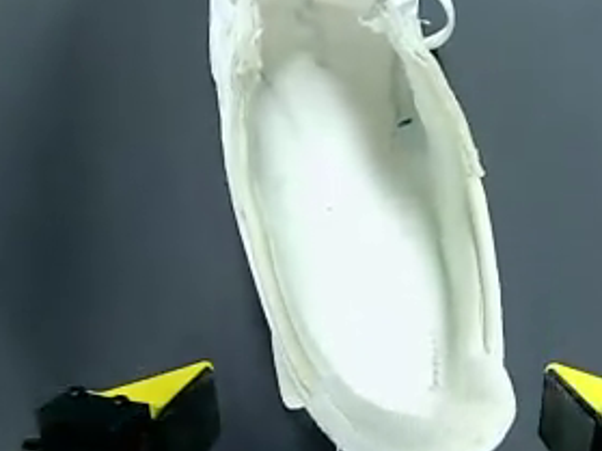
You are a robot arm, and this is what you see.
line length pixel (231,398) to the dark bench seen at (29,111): 21.1 cm.
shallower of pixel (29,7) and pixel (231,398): Pixel (231,398).
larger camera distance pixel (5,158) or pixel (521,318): Pixel (5,158).
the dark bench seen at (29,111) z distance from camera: 24.6 cm.
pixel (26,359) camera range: 21.7 cm.
